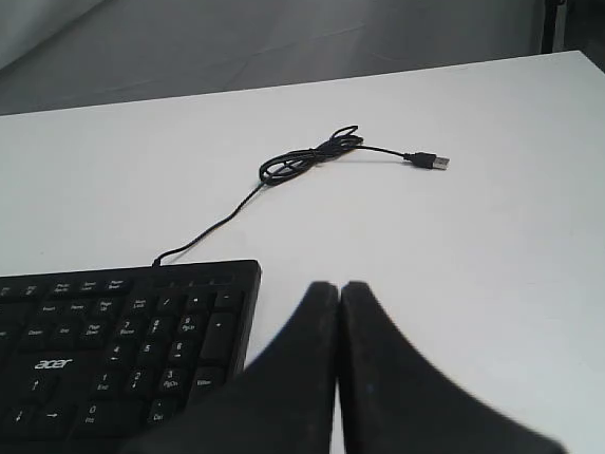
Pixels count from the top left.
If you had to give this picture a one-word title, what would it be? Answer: Keyboard
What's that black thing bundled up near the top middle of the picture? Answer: It's a bundled black cable with a USB plug on its end.
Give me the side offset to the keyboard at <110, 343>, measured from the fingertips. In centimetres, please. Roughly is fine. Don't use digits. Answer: Left: thirteen centimetres
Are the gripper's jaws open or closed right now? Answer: Closed, or very nearly
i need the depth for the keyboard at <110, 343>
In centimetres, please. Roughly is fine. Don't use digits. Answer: Thirty-two centimetres
